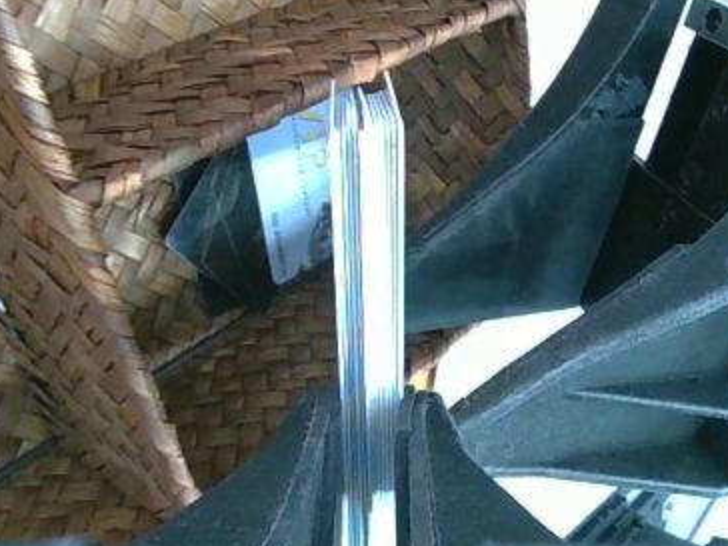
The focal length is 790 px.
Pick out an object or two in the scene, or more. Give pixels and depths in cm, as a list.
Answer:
- cards [371,281]: 12.5 cm

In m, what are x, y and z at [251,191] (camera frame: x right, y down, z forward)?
(-0.038, -0.027, 0.269)

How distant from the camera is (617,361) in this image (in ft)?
0.53

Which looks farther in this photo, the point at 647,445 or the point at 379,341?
the point at 647,445

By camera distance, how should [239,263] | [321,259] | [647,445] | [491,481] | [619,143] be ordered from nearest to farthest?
[491,481] → [647,445] → [619,143] → [239,263] → [321,259]

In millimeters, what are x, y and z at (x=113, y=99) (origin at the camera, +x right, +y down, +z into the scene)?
(-63, -44, 205)

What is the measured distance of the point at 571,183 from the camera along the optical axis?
0.20 m

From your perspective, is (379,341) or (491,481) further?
(379,341)

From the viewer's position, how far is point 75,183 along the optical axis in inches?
5.70

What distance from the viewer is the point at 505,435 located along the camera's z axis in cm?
16.3

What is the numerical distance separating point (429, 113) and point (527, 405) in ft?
0.48

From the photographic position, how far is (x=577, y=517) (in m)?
0.59

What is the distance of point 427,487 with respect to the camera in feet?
0.31

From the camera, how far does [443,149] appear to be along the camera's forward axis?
0.28m

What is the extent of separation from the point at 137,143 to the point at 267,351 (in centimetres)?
11.2

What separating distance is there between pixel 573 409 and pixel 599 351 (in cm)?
1.6

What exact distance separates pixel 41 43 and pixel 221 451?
121 mm

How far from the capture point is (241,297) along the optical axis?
27.7 centimetres
